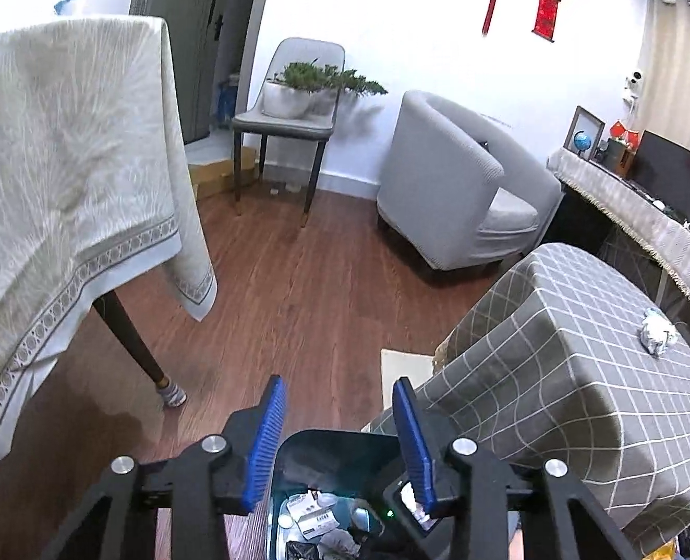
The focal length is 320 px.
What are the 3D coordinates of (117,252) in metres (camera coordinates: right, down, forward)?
(-0.236, -0.033, 0.273)

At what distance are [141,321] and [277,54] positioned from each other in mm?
1330

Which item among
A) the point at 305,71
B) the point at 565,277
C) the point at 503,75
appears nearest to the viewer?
the point at 565,277

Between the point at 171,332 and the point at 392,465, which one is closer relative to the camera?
the point at 392,465

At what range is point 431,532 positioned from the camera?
0.564 feet

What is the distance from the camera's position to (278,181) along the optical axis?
170.7cm

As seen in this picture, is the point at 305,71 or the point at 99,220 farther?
the point at 305,71

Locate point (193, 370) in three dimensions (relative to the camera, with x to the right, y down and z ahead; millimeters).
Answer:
(-375, 219, 705)

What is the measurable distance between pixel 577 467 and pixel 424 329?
2.624 feet

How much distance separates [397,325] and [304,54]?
1.300 meters

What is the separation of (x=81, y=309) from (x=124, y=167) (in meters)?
0.146

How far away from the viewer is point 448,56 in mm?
1268

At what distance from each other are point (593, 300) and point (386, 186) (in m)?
1.050

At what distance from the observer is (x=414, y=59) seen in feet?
4.256

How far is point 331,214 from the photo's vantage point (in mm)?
1515

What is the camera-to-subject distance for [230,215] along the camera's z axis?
1333 millimetres

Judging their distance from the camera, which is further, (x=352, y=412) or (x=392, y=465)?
(x=352, y=412)

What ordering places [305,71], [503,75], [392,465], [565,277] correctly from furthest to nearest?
[503,75] → [305,71] → [565,277] → [392,465]

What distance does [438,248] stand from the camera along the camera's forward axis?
1.096 m

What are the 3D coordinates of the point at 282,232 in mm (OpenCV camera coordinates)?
(-255, -198, 1300)

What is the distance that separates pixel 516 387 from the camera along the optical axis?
305mm

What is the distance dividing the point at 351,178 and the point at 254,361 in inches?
48.52

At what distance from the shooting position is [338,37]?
1.255m
